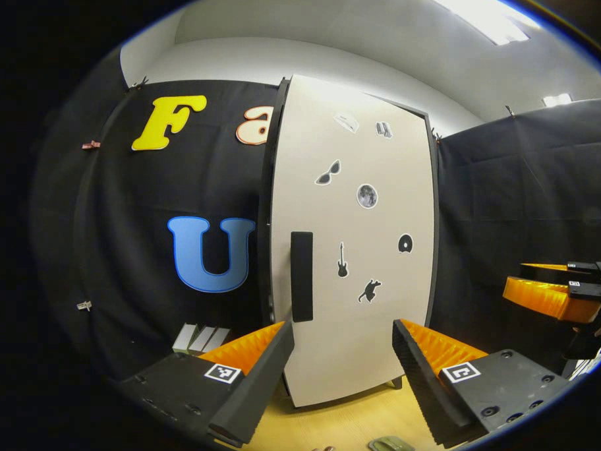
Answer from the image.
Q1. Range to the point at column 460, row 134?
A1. 93.2 centimeters.

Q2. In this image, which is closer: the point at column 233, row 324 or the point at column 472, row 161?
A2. The point at column 233, row 324.

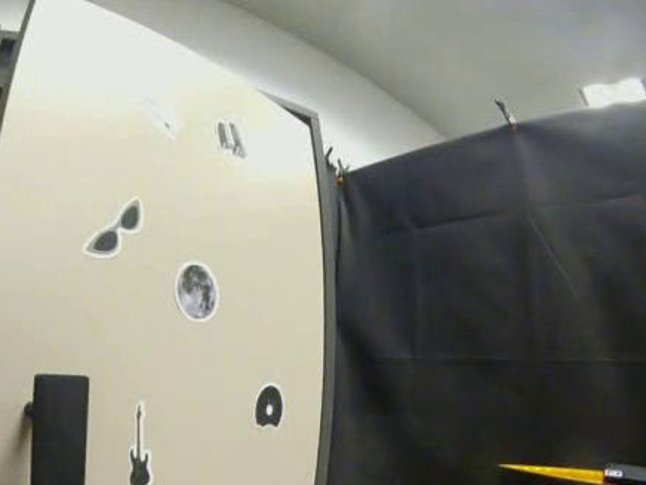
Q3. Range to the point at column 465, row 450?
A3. 98.3 centimeters.

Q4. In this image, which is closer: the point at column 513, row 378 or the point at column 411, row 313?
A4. The point at column 513, row 378.

